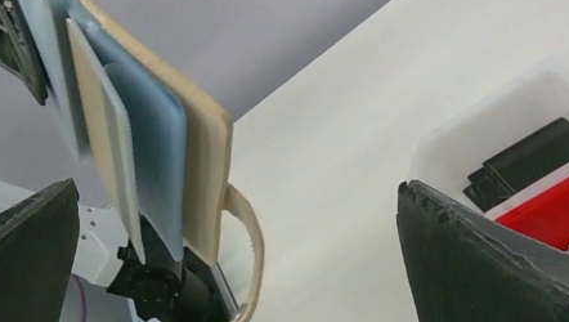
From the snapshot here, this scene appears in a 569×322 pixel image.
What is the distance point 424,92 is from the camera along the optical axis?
69.9cm

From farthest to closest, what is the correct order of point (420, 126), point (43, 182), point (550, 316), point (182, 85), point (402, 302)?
point (43, 182)
point (420, 126)
point (402, 302)
point (182, 85)
point (550, 316)

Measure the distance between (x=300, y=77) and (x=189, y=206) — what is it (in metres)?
0.674

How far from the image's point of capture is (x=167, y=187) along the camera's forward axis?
0.616 feet

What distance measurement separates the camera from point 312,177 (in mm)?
701

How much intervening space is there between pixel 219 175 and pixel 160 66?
38 mm

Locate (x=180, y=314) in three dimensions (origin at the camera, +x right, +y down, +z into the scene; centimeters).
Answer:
(-11.1, 16.3, 59.5)

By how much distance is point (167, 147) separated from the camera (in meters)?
0.175

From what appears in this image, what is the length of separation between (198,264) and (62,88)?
486 mm

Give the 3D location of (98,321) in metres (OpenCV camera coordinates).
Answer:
(-0.243, 0.208, 0.719)

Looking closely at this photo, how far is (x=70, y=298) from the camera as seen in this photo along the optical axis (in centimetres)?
77.8

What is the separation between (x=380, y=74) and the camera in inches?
29.91

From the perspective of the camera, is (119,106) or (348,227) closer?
(119,106)

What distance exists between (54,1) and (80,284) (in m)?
0.671

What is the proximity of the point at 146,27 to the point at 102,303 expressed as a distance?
384mm

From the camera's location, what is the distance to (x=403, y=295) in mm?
541

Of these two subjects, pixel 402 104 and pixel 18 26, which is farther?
pixel 402 104

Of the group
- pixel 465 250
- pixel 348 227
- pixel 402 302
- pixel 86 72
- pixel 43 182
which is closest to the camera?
pixel 465 250

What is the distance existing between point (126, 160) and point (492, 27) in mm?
640

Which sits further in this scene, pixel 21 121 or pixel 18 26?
pixel 21 121

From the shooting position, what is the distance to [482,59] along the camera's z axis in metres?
0.683

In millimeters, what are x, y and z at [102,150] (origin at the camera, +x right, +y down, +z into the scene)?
(-70, -4, 208)

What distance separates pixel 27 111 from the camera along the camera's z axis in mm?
764
